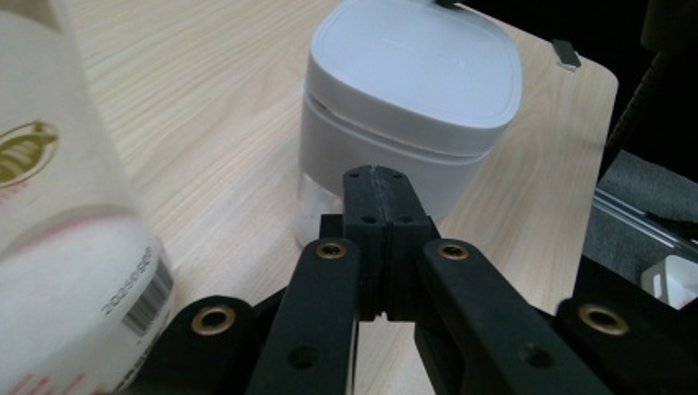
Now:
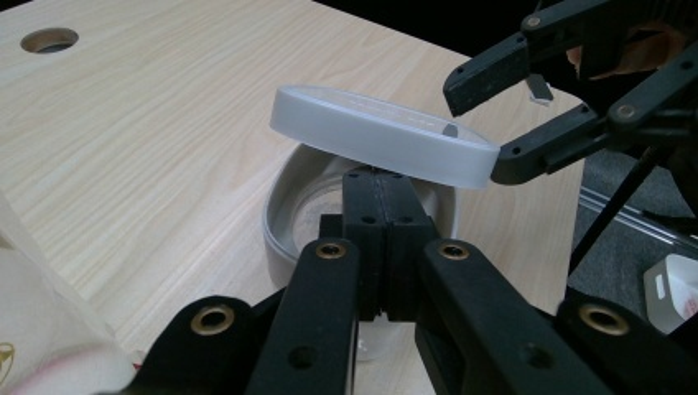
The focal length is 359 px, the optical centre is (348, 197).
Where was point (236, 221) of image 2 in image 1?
[256, 143]
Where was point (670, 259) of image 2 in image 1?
[670, 260]
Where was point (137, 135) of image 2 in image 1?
[159, 55]
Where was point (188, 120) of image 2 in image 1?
[211, 47]
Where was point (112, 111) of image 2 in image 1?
[134, 30]
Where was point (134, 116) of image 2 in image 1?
[156, 37]
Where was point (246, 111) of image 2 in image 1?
[270, 44]
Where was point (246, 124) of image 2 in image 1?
[269, 56]
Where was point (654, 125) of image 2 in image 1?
out of view
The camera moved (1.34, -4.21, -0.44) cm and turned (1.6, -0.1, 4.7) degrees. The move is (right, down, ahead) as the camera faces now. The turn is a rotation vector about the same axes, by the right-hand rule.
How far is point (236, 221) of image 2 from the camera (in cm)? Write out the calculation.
Same point in image 1: (256, 143)
Lens distortion: small
Without the rotation = (256, 143) rotated by (-1.6, 0.1, -4.7) degrees = (253, 161)
Disparity in y = 161 - 221 = -60 px
Pixels from centre = 161 - 197 = -36 px
Depth = (focal length × move down - pixels from centre × move ahead) / disparity = (359 × (-4.21) - (-36) × (-0.44)) / (-60) = (-1511.39 - 15.84) / (-60) = -1527.23 / (-60) = 25.5 cm
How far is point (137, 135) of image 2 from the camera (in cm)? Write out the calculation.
Same point in image 1: (159, 55)
Lens distortion: small
Without the rotation = (159, 55) rotated by (-1.6, 0.1, -4.7) degrees = (151, 82)
Disparity in y = 82 - 135 = -53 px
Pixels from centre = 82 - 197 = -115 px
Depth = (focal length × move down - pixels from centre × move ahead) / disparity = (359 × (-4.21) - (-115) × (-0.44)) / (-53) = (-1511.39 - 50.6) / (-53) = -1561.99 / (-53) = 29.5 cm
